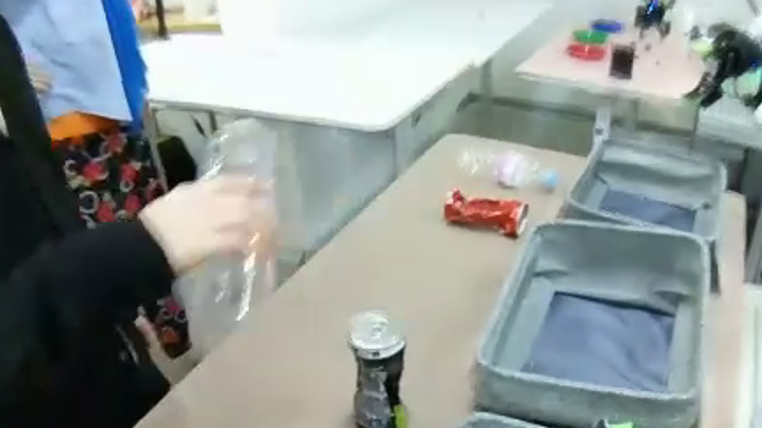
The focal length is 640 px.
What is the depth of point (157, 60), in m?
1.836
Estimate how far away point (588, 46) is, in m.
2.152
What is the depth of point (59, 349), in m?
0.454
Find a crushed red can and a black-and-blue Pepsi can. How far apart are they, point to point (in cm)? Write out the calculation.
Crushed red can: pixel (482, 214), depth ≈ 93.9 cm
Black-and-blue Pepsi can: pixel (376, 374), depth ≈ 58.3 cm
Gap in the image plane ≈ 24.1 cm
Depth gap = 93.9 - 58.3 = 35.6 cm
Total distance = √(gap in the image plane² + depth gap²) = √(24.1² + 35.6²) = 43.0 cm
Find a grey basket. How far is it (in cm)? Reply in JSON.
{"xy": [646, 173], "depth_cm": 102.4}
